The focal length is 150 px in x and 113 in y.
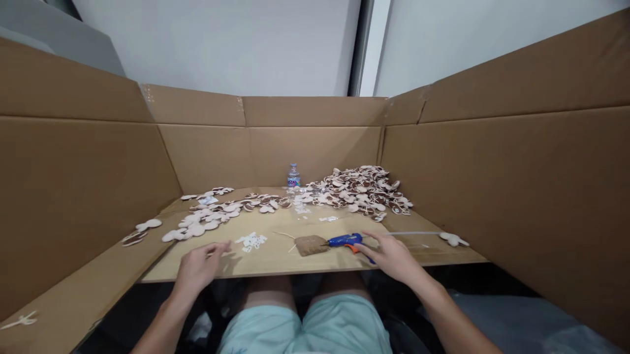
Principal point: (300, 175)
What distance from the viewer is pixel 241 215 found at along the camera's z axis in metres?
0.609

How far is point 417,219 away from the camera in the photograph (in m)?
0.567

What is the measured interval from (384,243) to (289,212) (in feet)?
1.259

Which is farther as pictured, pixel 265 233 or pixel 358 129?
pixel 358 129

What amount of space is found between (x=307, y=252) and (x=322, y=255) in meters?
0.040

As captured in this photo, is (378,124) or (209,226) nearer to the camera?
(209,226)

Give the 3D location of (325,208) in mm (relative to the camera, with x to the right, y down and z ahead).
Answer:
(104, 185, 653)

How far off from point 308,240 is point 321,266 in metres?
0.092

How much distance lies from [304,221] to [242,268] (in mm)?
255

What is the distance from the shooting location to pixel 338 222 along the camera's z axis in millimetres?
558

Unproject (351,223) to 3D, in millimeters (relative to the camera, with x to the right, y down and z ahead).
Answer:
(182, 227, 553)

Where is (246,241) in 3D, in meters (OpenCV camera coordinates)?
(-0.160, 0.261, 0.456)

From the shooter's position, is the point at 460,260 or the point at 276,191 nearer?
the point at 460,260

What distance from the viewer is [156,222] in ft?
1.743

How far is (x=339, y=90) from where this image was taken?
2.982 feet

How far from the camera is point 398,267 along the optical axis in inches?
10.33

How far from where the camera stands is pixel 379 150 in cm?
86.4

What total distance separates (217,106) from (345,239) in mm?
886

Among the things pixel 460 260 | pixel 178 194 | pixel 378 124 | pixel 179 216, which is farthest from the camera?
pixel 378 124

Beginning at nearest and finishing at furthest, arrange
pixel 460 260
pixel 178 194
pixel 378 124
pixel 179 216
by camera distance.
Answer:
pixel 460 260 < pixel 179 216 < pixel 178 194 < pixel 378 124

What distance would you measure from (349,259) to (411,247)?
19.0cm

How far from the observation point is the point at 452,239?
43.9cm

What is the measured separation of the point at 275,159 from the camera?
0.873 meters
